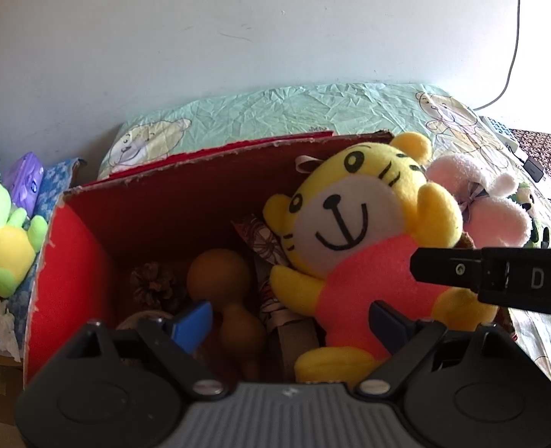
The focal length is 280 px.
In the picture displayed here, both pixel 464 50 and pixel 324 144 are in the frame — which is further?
pixel 464 50

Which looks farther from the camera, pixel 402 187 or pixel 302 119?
pixel 302 119

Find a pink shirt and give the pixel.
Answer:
(376, 277)

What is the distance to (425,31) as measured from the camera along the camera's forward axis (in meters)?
0.468

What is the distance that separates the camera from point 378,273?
0.157 m

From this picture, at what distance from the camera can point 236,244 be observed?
0.929 ft

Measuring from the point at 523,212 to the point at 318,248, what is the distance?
0.187 metres

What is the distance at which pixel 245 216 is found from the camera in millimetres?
259

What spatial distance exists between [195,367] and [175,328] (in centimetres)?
3.4

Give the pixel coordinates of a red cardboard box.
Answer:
(74, 279)

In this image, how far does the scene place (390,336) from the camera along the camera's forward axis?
0.345ft

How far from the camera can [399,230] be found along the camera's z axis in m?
0.164

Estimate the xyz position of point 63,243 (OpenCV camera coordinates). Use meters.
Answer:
(-0.175, 0.013, 0.185)

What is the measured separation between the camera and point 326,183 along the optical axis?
19.5cm

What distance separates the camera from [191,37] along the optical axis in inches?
17.20

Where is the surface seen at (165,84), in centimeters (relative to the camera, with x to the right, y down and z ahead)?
(-22.7, -28.4, 50.1)

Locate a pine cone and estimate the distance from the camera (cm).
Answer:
[155,286], 23.4 cm

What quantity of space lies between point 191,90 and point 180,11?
0.576 ft

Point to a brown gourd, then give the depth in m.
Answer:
(223, 282), 0.229 m

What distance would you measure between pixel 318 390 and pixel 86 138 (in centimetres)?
69.9

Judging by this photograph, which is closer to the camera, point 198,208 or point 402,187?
point 402,187
